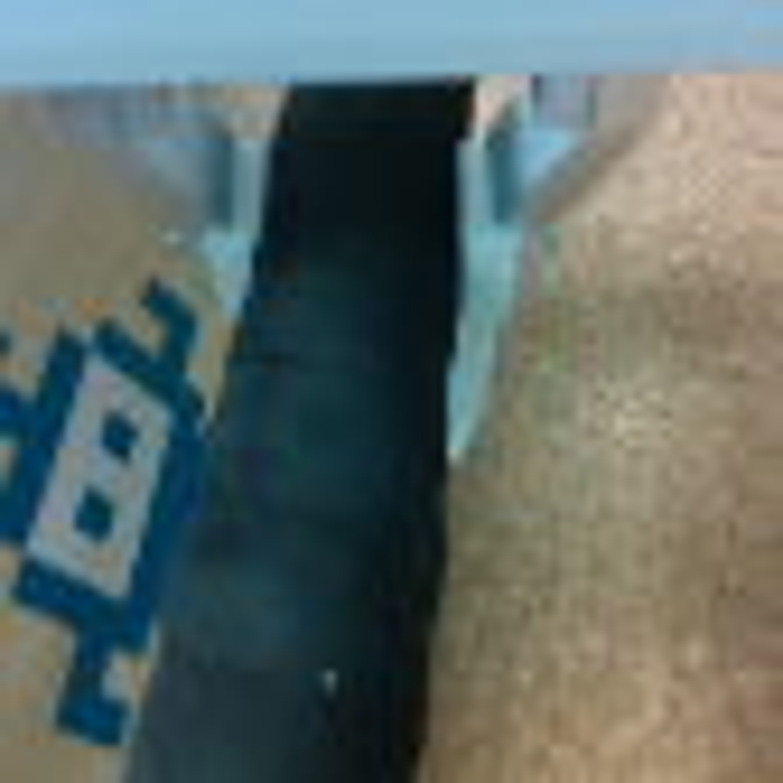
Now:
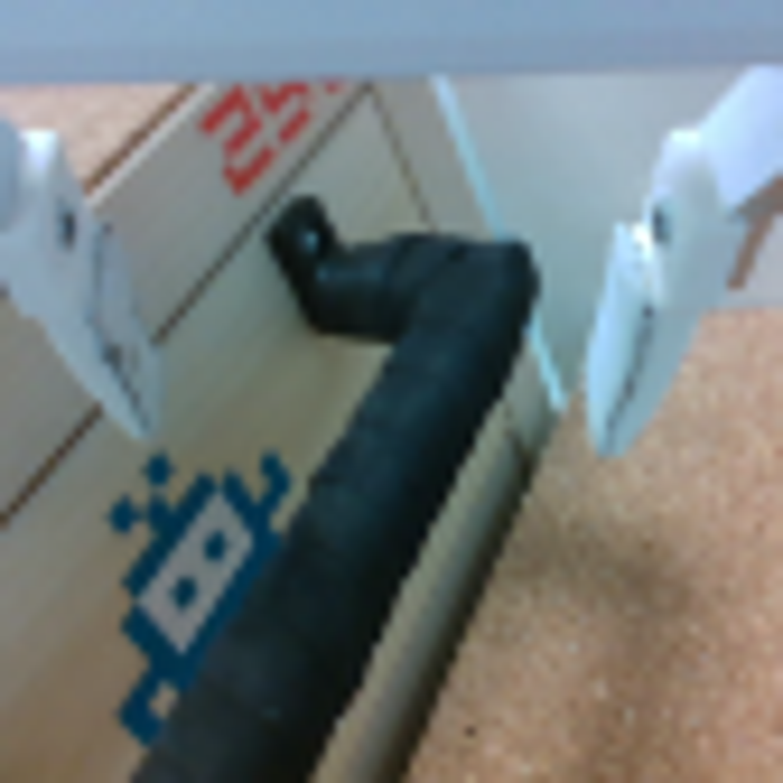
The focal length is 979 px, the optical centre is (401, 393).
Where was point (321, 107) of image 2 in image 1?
out of view
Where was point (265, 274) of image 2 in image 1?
out of view
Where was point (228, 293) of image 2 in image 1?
out of view
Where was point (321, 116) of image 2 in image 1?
out of view
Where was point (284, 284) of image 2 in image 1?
out of view
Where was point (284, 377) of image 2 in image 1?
out of view
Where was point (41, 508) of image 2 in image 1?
out of view
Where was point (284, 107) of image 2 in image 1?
out of view
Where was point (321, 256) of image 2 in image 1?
out of view
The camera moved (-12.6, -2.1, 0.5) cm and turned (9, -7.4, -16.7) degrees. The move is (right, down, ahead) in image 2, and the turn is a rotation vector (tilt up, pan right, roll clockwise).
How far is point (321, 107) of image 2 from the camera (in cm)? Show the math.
Match in image 1: out of view, so can't triangulate
Depth ≈ 31.2 cm
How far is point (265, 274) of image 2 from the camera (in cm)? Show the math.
Match in image 1: out of view, so can't triangulate
Depth ≈ 29.4 cm
